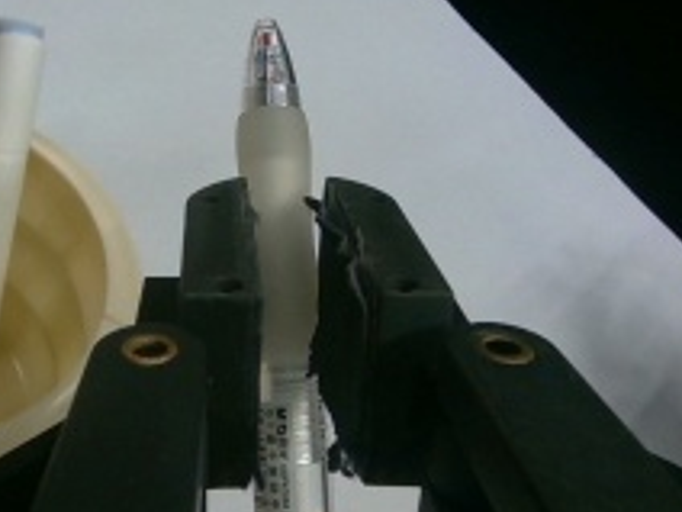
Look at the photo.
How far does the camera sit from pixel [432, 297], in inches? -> 3.1 inches.
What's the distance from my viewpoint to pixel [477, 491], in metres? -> Roughly 0.072 metres.
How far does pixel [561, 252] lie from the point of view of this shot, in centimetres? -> About 43.3 centimetres.
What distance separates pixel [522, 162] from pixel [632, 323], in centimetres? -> Close to 11.4 centimetres.
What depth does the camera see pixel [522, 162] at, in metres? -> I'd say 0.466 metres.
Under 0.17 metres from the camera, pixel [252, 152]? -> yes
